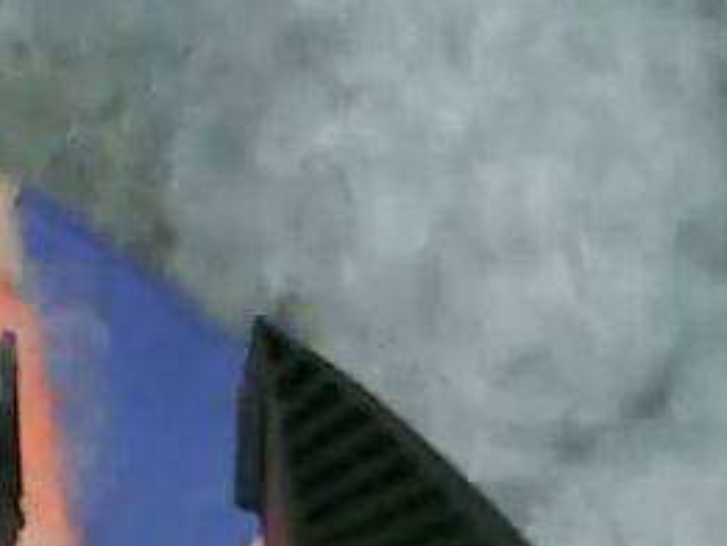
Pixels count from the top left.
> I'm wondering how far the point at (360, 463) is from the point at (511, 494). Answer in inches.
2.8
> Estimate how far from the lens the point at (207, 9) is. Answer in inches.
6.5
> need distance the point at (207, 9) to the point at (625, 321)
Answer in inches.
2.7
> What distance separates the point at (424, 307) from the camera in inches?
6.8
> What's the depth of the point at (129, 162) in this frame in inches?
6.5
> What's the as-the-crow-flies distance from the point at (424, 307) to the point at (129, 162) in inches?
1.7
